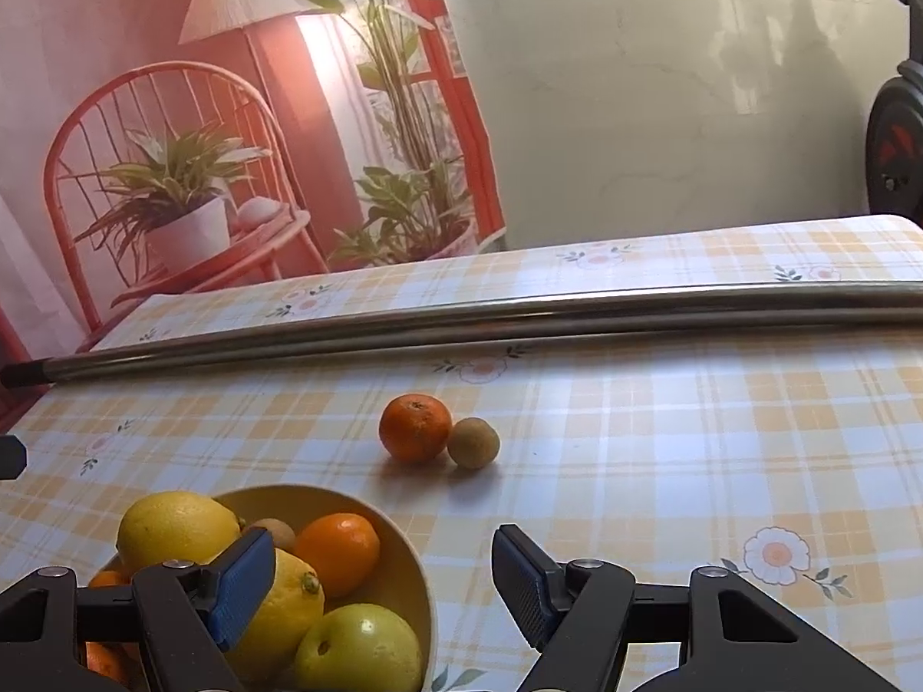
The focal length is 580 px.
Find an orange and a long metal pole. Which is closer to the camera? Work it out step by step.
Orange: pixel (338, 545), depth: about 23.5 cm
Long metal pole: pixel (790, 304), depth: about 28.0 cm
Compare the depths: 23.5 < 28.0
Answer: orange
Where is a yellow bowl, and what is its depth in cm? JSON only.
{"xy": [398, 588], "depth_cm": 22.7}
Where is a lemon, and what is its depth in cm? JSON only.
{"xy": [291, 604], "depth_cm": 19.8}
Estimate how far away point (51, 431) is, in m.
0.492
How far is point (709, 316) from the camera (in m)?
0.306
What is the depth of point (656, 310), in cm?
31.9
